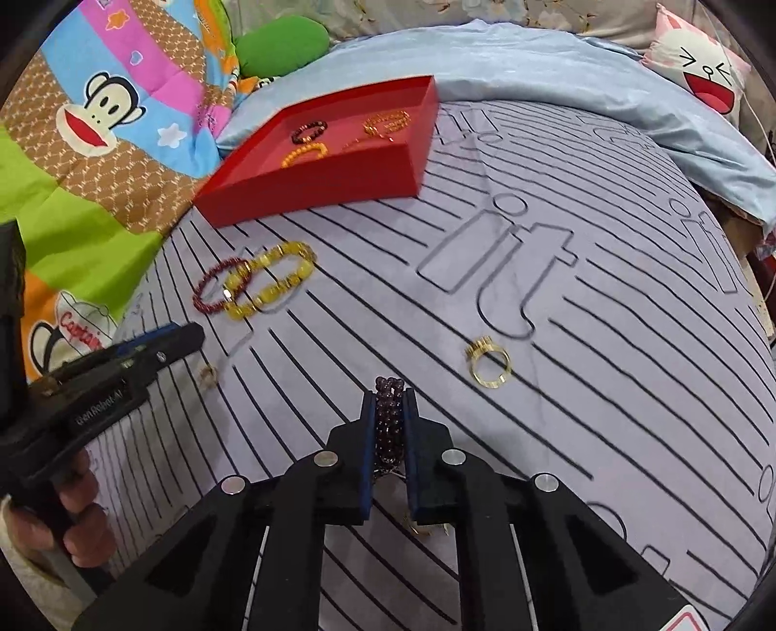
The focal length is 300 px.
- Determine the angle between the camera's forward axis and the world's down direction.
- roughly 35°
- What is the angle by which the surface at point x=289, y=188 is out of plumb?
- roughly 2°
